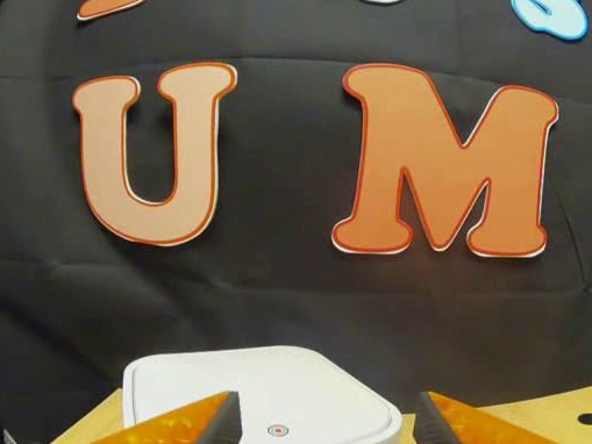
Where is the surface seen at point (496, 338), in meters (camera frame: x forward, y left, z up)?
(0.619, -0.386, -0.259)

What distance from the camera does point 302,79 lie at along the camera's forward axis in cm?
55.5

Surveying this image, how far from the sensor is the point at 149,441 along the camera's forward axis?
98mm

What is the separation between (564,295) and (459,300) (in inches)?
9.63

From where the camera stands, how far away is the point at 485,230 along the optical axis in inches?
22.50

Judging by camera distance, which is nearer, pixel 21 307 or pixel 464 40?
pixel 464 40

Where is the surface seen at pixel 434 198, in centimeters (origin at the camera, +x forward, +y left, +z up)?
(56.6, -22.0, 4.4)

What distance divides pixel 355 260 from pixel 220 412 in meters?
0.483

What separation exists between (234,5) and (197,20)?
0.071 metres

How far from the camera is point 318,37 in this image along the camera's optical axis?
1.799 feet

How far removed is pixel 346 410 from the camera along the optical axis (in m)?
0.284

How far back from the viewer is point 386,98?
1.801 feet

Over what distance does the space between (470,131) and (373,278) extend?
1.054 feet

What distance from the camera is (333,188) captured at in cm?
57.6

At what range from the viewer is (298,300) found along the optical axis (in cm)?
62.0

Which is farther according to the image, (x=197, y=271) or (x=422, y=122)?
(x=197, y=271)

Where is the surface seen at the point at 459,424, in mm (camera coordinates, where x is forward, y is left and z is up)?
(105, -57, -82)

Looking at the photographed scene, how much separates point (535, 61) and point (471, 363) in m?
0.684

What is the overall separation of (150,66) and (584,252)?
90.8 cm

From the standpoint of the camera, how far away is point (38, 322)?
63.6cm
